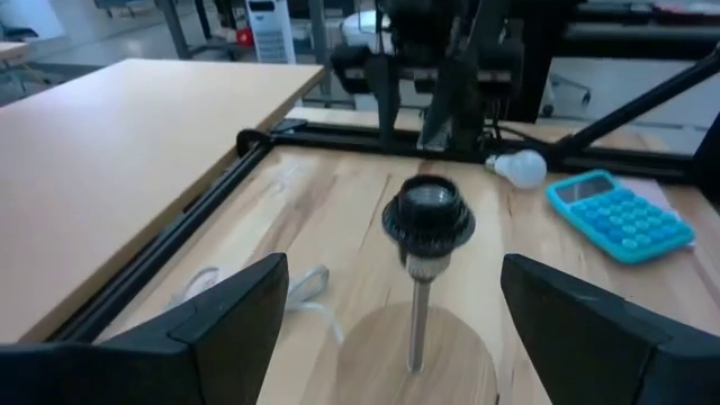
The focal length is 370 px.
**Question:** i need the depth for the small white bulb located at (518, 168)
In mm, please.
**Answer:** I'd estimate 562 millimetres.

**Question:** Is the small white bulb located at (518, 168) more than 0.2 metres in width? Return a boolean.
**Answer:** false

